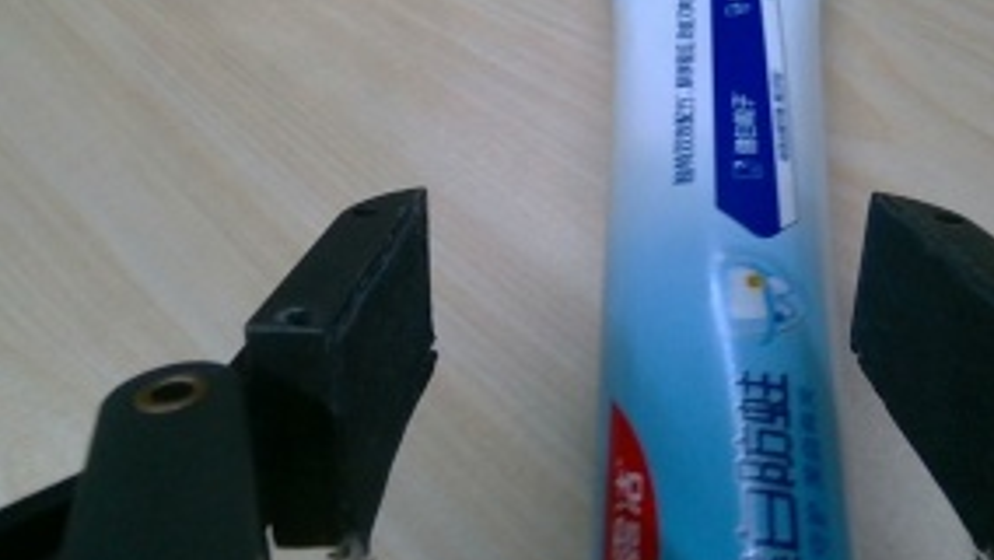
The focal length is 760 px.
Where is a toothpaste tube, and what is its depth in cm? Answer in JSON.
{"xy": [722, 526], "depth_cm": 10.7}
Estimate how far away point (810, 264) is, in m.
0.129
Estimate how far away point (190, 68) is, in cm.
20.1
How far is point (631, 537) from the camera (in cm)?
11.1
